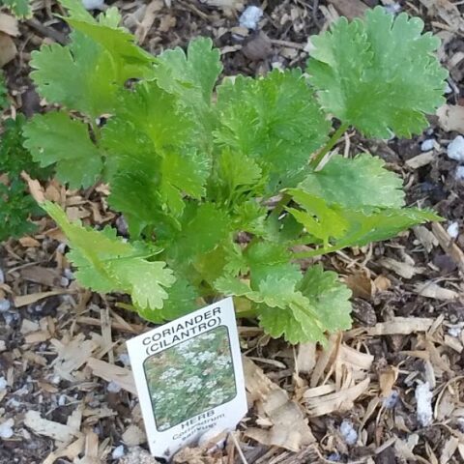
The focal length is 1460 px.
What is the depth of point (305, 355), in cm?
70.8
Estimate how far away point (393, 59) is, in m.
0.67
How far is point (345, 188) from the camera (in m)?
0.68
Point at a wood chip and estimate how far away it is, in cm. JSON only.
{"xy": [275, 413], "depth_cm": 69.2}
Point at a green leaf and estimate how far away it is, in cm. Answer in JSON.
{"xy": [351, 221], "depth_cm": 64.3}
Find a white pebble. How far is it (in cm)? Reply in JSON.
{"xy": [423, 404], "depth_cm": 70.5}
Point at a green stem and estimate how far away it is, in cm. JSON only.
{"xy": [316, 252], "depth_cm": 66.7}
